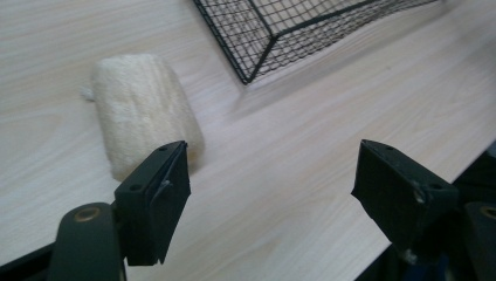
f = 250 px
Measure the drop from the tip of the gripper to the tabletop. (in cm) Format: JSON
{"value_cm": 11.5}

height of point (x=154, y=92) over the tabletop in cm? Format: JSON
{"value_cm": 5.8}

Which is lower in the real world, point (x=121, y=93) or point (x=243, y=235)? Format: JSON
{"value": "point (x=243, y=235)"}

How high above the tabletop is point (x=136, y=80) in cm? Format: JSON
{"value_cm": 5.8}

